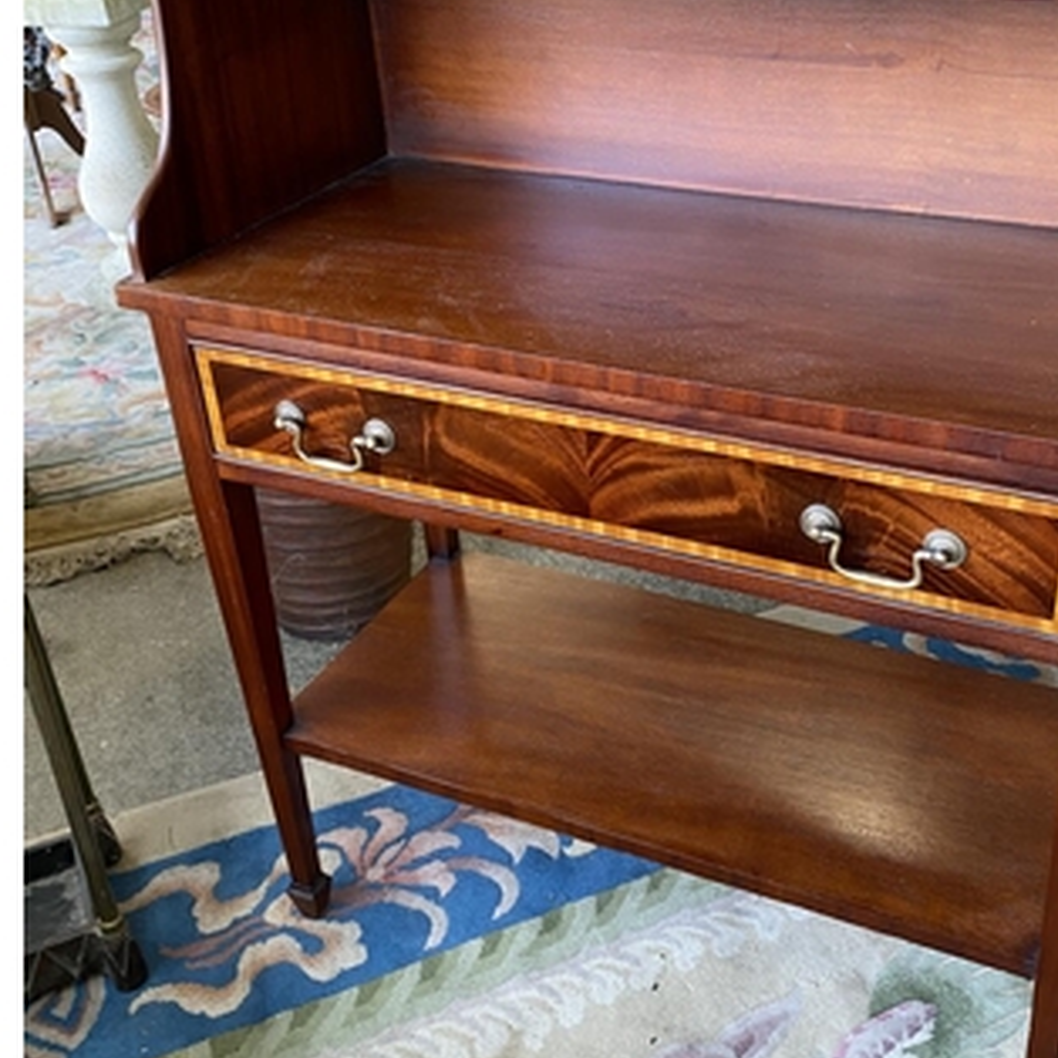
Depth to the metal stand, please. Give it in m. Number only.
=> 1.84
